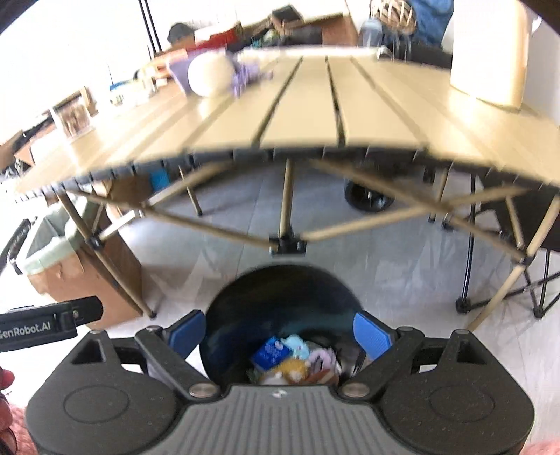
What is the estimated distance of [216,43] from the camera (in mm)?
610

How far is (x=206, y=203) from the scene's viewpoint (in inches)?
38.35

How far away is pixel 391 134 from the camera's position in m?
0.16

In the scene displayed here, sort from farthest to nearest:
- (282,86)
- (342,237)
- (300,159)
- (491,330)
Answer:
(342,237), (491,330), (282,86), (300,159)

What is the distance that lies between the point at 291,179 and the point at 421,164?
0.882ft

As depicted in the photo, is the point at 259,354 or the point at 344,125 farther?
the point at 259,354

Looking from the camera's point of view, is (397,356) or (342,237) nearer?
(397,356)

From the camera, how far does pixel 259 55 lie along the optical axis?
542 millimetres

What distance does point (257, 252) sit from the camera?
771mm

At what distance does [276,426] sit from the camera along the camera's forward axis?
0.04 metres

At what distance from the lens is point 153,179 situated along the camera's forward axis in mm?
1046

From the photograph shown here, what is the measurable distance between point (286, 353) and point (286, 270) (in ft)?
0.71

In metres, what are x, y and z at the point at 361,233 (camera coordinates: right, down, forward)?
(0.243, -0.056, 0.772)

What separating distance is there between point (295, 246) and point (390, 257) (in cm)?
45.5

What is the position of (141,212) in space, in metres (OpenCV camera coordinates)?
(-0.198, -0.057, 0.329)

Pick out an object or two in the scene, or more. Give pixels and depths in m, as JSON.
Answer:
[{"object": "black trash bin", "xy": [280, 291], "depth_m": 0.424}, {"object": "collected trash", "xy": [294, 361], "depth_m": 0.454}]

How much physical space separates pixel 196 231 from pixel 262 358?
53.8 cm

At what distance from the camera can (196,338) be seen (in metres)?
0.12
